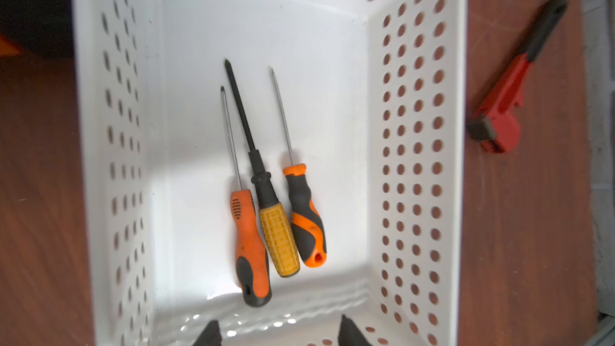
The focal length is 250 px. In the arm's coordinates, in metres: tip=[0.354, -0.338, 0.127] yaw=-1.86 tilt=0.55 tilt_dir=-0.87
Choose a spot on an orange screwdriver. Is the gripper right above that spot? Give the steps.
Orange screwdriver: pixel (252, 254)
Spot straight below the gripper: (239, 259)
Offset right in the picture ≈ 0.009 m
Offset up in the picture ≈ 0.004 m
Picture right, in the arm's axes = (cos(yaw), sin(yaw)) = (cos(-1.86), sin(-1.86)) = (-0.285, -0.958)
Picture up, in the arm's axes = (-sin(yaw), cos(yaw)) = (0.958, -0.285)
Move = offset right × picture right + offset up × picture up = 0.009 × (-0.285, -0.958) + 0.004 × (0.958, -0.285) = (0.001, -0.010) m
Target = tip + move = (0.354, -0.338) + (0.001, -0.010) = (0.355, -0.348) m
Distance to move = √(0.001² + (-0.010)²) = 0.010 m
Lined up (within 0.02 m)? 0.010 < 0.02, so yes
